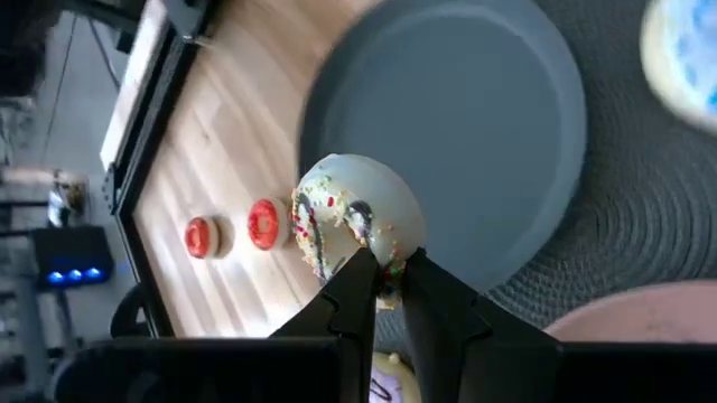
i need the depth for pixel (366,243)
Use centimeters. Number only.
10.2
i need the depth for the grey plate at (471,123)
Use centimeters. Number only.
23.0
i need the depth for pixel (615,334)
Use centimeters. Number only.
16.2
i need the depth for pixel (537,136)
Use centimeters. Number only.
20.5
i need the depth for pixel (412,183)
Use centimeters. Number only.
25.6
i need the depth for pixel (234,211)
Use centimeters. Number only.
41.8
